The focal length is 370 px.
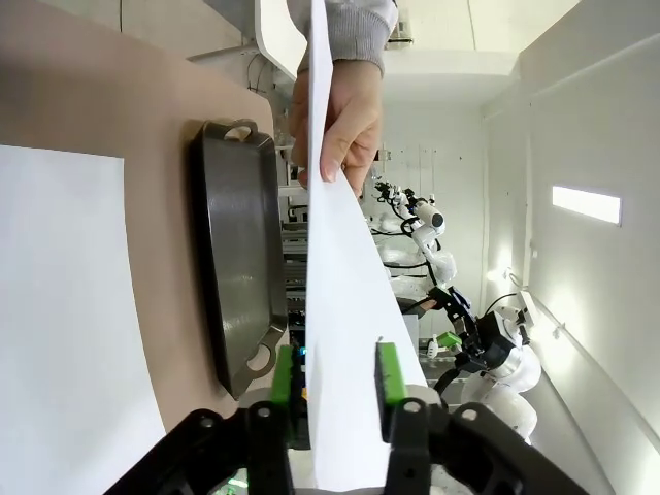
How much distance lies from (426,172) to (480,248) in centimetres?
123.2

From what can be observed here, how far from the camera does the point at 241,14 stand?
7.689ft

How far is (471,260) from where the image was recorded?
4.761 meters

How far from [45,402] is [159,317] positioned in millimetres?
176

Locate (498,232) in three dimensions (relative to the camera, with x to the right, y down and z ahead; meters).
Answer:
(2.073, -0.218, 4.279)

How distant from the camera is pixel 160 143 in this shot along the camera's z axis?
0.372m

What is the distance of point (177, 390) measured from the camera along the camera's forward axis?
39.6cm

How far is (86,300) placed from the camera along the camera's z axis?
10.33 inches

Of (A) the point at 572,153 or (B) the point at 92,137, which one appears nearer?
(B) the point at 92,137

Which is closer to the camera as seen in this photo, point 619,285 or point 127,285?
point 127,285

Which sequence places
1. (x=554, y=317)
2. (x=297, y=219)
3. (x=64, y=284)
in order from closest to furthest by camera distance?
1. (x=64, y=284)
2. (x=554, y=317)
3. (x=297, y=219)

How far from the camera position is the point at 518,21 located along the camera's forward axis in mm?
3606

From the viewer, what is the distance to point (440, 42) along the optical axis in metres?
4.106

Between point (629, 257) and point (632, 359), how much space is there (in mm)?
626

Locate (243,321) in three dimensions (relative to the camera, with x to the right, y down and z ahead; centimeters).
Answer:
(-14.3, 11.7, 59.7)

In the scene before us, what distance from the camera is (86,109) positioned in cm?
25.3

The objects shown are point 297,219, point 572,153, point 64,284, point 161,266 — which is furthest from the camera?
point 297,219

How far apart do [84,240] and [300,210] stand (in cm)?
369.6

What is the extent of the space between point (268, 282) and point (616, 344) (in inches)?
91.45

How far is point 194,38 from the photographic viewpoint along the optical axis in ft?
6.487

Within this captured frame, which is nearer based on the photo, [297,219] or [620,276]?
[620,276]

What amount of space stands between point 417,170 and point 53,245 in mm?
4811

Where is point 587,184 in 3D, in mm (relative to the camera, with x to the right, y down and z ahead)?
(1909, -491, 2281)
